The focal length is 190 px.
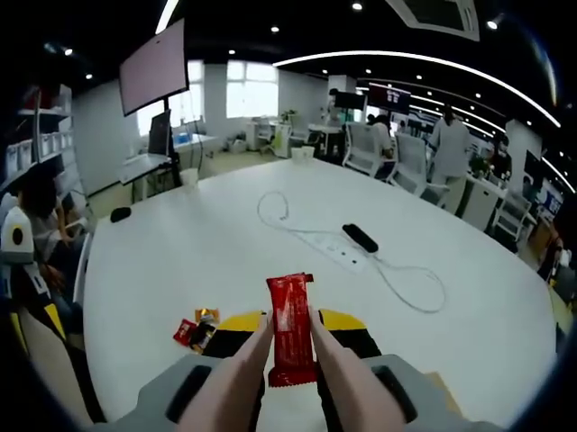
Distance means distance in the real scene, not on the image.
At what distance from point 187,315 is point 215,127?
4997mm

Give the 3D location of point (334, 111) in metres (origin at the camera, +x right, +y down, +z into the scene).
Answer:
(0.967, -2.565, 3.752)

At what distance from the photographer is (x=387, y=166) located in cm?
180.1

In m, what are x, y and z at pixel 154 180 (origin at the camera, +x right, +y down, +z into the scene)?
(-1.455, -0.455, 1.615)

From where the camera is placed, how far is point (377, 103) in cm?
204.8

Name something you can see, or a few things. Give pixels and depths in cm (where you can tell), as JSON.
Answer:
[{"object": "red snack packet", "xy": [289, 328], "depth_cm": 11.3}, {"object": "long cable", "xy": [410, 280]}, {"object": "black remote", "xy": [359, 238], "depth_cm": 44.1}, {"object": "white power strip", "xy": [350, 256], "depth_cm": 40.8}]

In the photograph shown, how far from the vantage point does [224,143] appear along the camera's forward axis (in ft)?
14.802

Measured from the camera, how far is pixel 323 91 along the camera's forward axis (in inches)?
213.56

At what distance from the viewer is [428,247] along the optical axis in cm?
43.5

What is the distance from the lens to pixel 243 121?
452.4 cm

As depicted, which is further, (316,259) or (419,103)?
(419,103)

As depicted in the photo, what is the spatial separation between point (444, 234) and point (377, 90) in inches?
96.05

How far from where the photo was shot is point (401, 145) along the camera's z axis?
1.396m

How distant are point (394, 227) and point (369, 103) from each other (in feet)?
7.928

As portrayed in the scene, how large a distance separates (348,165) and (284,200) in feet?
5.500

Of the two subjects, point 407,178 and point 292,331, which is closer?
point 292,331

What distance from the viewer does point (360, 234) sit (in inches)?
17.90

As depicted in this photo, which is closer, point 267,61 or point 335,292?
point 335,292
